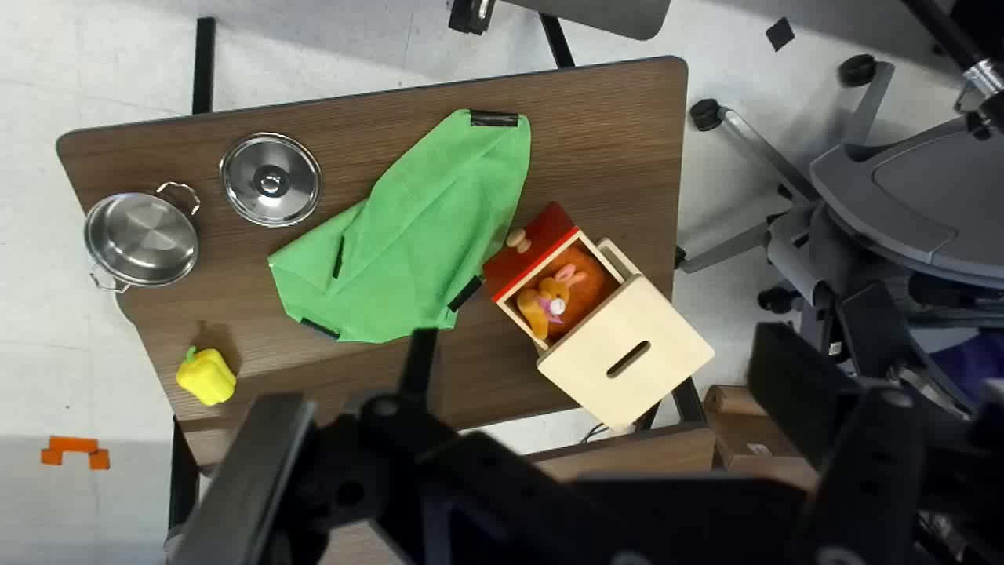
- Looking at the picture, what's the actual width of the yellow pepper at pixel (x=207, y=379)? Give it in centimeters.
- 6.4 cm
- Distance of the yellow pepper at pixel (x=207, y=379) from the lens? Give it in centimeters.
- 63.5 cm
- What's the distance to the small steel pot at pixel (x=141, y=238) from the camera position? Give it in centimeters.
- 58.8 cm
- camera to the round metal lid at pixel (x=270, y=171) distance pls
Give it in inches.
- 22.8 in
